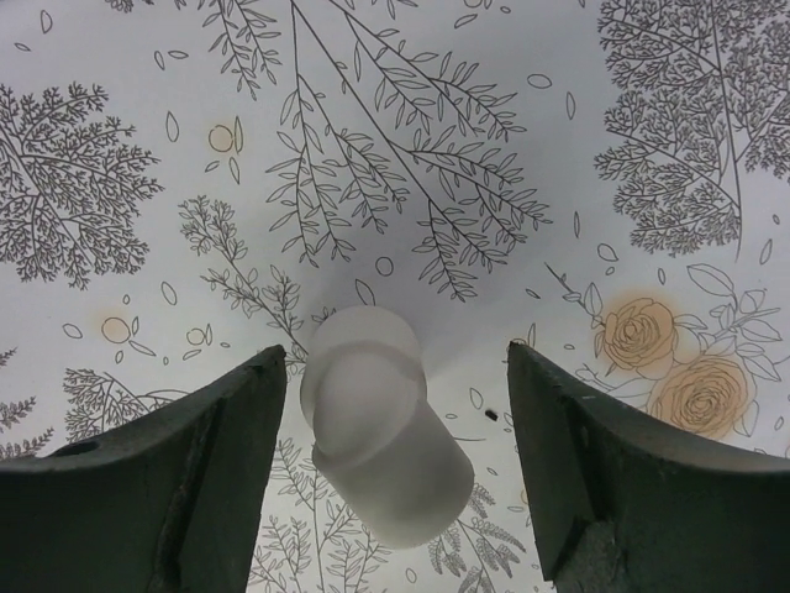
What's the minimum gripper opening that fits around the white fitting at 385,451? Side to side, the width of the white fitting at 385,451 is about 3.3 centimetres.
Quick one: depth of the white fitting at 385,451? In camera coordinates, the white fitting at 385,451 has a depth of 11.6 centimetres.
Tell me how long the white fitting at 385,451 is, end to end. The object referred to as the white fitting at 385,451 is roughly 7.0 centimetres long.
